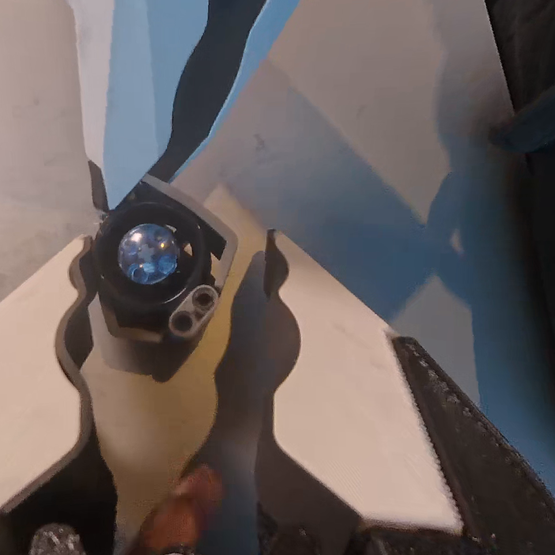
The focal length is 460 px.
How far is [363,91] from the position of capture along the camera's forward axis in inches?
7.71

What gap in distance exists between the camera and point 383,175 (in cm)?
18.6

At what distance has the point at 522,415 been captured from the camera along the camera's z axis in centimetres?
17.0

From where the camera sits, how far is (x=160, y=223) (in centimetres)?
12.3

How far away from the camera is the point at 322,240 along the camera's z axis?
17.2 centimetres

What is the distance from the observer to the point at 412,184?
0.617 feet

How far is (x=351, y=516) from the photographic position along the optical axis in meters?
0.066

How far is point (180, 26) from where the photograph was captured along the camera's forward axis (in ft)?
0.289

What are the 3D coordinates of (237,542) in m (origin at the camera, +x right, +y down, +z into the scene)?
(-0.013, 0.078, 0.135)

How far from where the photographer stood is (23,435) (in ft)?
0.217
